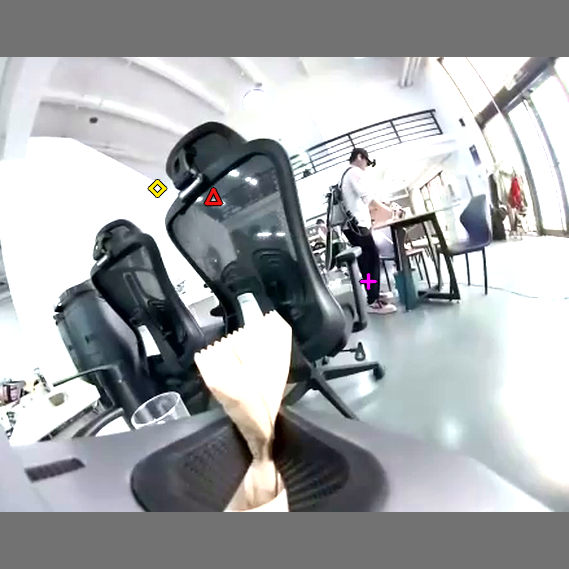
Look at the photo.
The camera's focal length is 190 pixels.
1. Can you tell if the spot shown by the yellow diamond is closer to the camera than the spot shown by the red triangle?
no
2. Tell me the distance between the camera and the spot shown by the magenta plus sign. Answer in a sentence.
The camera is 73 inches from the spot shown by the magenta plus sign.
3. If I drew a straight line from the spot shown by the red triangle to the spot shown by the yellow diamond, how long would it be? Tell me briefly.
Just about 142 inches.
